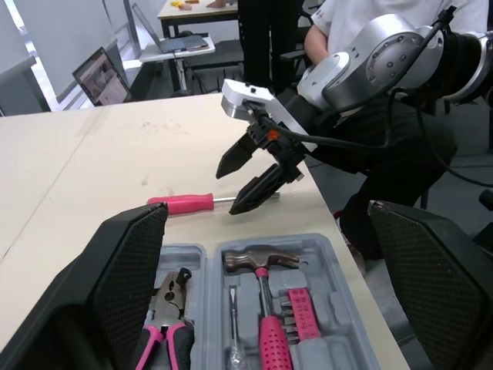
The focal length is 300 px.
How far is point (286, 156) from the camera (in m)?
0.304
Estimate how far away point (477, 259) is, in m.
0.062
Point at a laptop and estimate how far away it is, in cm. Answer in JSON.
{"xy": [98, 77], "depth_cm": 109.3}
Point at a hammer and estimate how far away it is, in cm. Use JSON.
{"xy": [257, 257], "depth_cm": 31.1}
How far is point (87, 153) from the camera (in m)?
0.556
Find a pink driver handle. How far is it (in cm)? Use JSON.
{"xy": [274, 348], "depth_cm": 23.1}
